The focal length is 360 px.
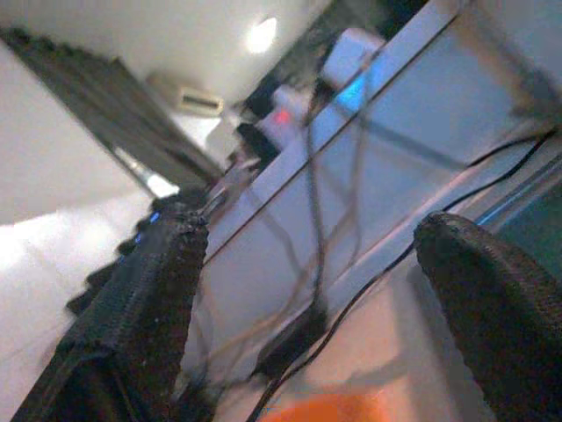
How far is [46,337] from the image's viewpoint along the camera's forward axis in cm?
74.2

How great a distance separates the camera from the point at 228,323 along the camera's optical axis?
60.8 centimetres

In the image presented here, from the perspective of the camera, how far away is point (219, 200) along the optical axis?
510 millimetres

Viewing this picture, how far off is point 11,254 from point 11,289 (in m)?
0.094

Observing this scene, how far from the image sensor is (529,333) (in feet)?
0.198

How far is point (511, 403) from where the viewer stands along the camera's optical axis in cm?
6.5

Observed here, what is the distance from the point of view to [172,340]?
0.075 metres

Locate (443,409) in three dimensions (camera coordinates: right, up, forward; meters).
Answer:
(0.114, -0.140, 0.255)

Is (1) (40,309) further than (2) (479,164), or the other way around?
(1) (40,309)

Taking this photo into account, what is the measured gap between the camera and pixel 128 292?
66 mm

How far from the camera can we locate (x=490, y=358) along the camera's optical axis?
0.232 feet

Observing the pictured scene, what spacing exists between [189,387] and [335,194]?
417mm

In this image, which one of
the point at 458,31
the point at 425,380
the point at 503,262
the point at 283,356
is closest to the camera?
the point at 503,262

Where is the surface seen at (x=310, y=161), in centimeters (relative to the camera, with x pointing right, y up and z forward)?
(3.7, 7.4, 50.9)

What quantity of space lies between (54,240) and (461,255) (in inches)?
41.11

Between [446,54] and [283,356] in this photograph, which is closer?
[446,54]

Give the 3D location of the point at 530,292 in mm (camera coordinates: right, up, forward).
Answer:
(44, -14, 63)

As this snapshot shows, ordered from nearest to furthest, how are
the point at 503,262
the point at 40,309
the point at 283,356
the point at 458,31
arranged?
1. the point at 503,262
2. the point at 458,31
3. the point at 283,356
4. the point at 40,309

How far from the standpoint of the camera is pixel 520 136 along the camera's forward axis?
45.2 centimetres

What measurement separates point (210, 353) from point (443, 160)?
49.5cm

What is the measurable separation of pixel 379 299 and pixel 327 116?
25.8cm

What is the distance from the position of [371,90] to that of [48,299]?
808 millimetres

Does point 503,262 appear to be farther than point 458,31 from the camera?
No
